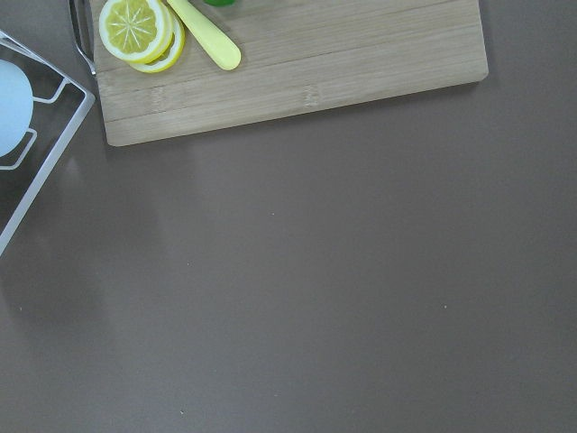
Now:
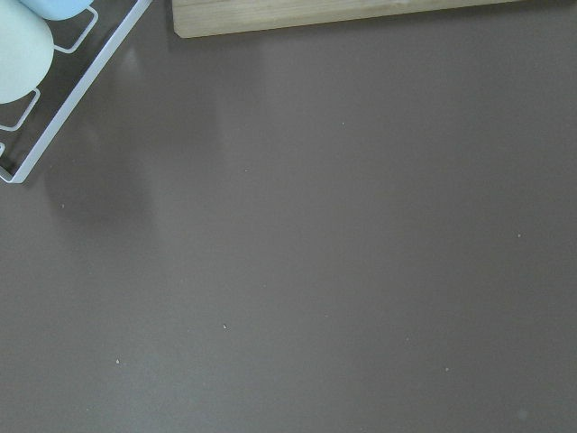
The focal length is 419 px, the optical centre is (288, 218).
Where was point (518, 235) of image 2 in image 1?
[446, 307]
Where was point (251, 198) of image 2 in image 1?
[195, 289]
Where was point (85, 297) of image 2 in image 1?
[48, 393]
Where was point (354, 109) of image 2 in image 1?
[282, 200]
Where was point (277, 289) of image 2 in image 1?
[227, 373]
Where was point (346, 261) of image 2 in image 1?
[289, 342]
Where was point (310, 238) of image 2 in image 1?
[253, 323]
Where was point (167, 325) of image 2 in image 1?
[127, 414]
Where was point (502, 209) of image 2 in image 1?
[428, 284]
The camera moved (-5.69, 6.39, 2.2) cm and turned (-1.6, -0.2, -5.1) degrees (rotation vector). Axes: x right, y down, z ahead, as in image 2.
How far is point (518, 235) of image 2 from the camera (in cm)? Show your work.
Same point in image 1: (446, 307)
Lens distortion: small
Corrected for the turn = (446, 307) rotated by (1.6, 0.2, 5.1) degrees = (439, 309)
Parallax in x = 439 − 518 = -79 px
Pixels from centre = 439 − 288 = 151 px
Depth = (focal length × move right − pixels from centre × move ahead) ÷ parallax = (419 × (-5.69) − 151 × 2.2) ÷ (-79) = (-2384.11 − 332.2) ÷ (-79) = -2716.31 ÷ (-79) = 34.4 cm
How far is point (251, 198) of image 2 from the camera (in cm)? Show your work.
Same point in image 1: (195, 289)
Lens distortion: small
Corrected for the turn = (195, 289) rotated by (1.6, 0.2, 5.1) degrees = (192, 269)
Parallax in y = 269 − 198 = 71 px
Pixels from centre = 269 − 218 = 51 px
Depth = (focal length × move down − pixels from centre × move ahead) ÷ parallax = (419 × 6.39 − 51 × 2.2) ÷ 71 = (2677.41 − 112.2) ÷ 71 = 2565.21 ÷ 71 = 36.1 cm
